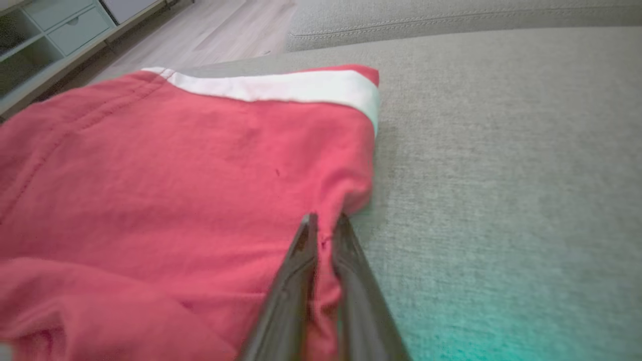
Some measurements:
Q1. How far would I have to move to get from pixel (425,51) to pixel (197,20) in a straight line in centimetres? Round it. Tell me briefly.
A1. Approximately 237 centimetres.

Q2. Of pixel (373,35) and pixel (389,177), which one is farther from the camera? Tell me briefly.
A2. That's pixel (373,35).

Q3. From where this photo was taken, how far away is pixel (184,23) in centimetres? Round it. Tell me briefly.
A3. It's 191 centimetres away.

Q4. From where this photo was taken, how far away is pixel (116,47) in centimetres? Round it. Tell me briefly.
A4. It's about 191 centimetres away.

Q5. What's the distance from my viewpoint to pixel (425,51) in centimetres? Round it. Tell me briefly.
A5. Maybe 18 centimetres.

Q6. Tell me whether pixel (197,20) is closer to the camera than pixel (149,173).
A6. no

